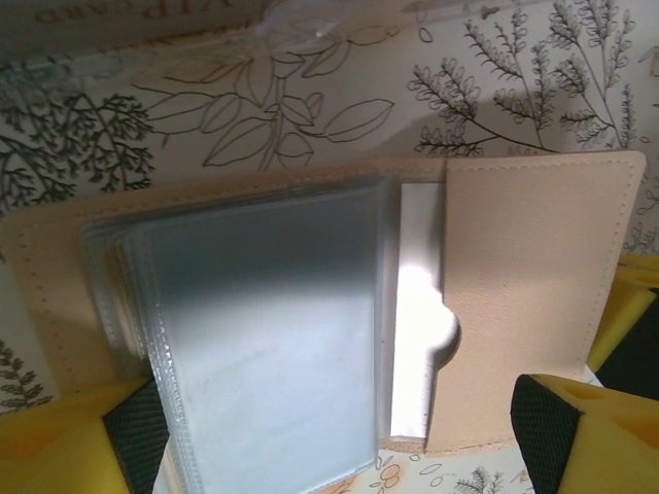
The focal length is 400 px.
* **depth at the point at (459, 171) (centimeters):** 10.3
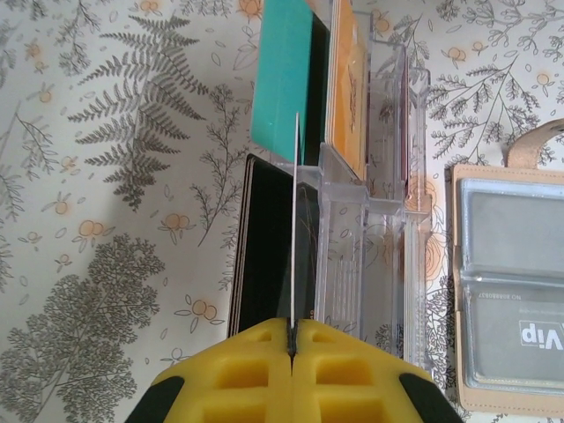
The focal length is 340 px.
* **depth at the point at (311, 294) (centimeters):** 14.7
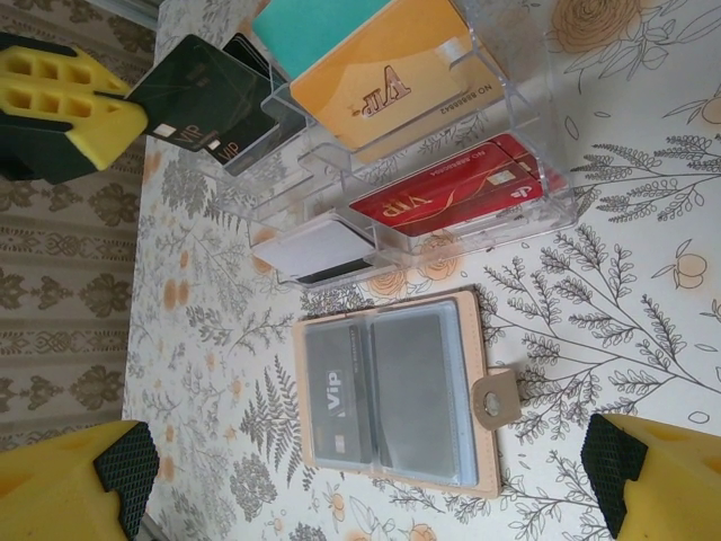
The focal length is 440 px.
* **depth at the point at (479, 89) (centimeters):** 18.0
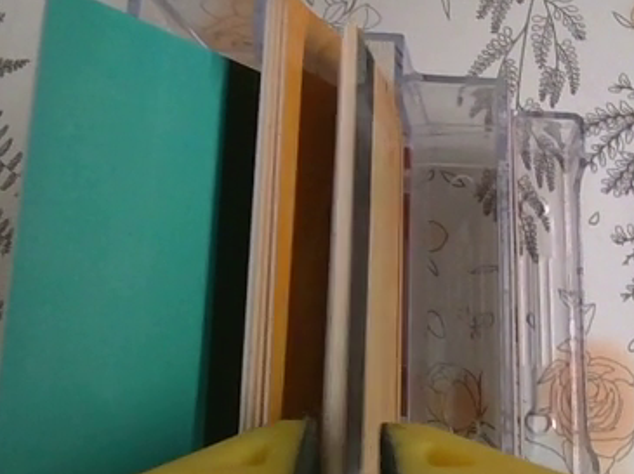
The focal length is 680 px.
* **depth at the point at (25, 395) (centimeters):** 9.1
